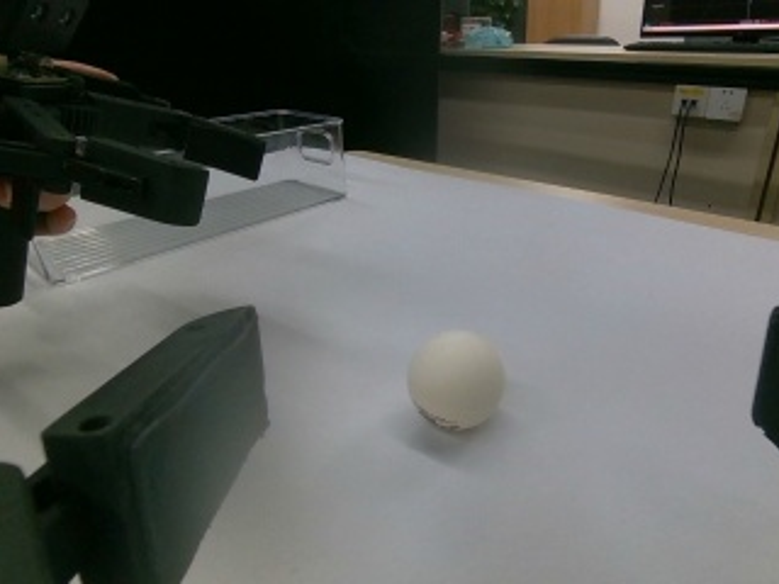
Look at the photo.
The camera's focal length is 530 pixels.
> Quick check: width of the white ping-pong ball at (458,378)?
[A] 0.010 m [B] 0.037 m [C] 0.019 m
[B]
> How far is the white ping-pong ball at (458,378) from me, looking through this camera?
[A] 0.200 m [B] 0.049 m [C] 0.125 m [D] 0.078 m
[A]
